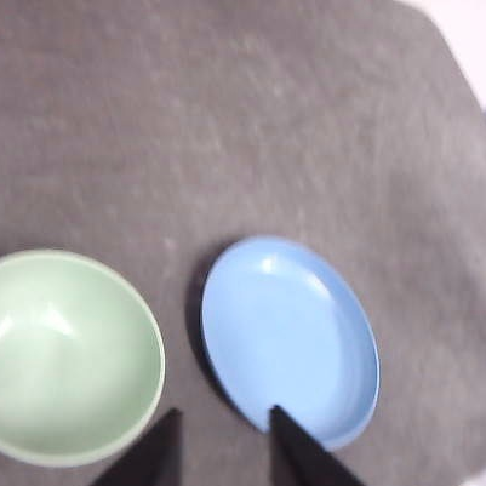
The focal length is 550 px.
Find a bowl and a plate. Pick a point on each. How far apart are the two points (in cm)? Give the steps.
Bowl: at (51, 356), depth ≈ 38.0 cm
Plate: at (289, 339), depth ≈ 51.3 cm
Gap in the image plane ≈ 17.9 cm
Depth gap = 51.3 - 38.0 = 13.3 cm
Total distance = sqrt(gap in the image plane^2 + depth gap^2) = sqrt(17.9^2 + 13.3^2) = 22.3 cm
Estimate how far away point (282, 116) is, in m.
0.663
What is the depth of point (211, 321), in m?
0.459
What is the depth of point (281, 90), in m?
0.685
